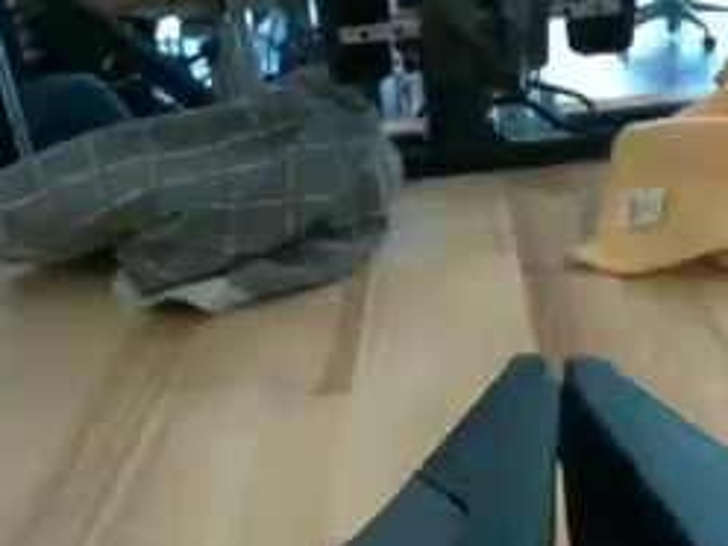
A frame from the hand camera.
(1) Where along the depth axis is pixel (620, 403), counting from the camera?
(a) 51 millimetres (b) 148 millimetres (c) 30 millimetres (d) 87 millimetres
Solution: d
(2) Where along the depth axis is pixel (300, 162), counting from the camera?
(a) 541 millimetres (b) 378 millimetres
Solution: a
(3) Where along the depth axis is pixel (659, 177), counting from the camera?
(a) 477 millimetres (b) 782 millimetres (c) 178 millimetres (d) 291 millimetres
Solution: a
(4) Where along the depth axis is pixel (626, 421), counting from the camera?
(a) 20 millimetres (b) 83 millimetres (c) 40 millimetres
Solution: b
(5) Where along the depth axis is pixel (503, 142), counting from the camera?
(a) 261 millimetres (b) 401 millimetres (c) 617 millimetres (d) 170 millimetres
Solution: c
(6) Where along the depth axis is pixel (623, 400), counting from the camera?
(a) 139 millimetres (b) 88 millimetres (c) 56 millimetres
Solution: b
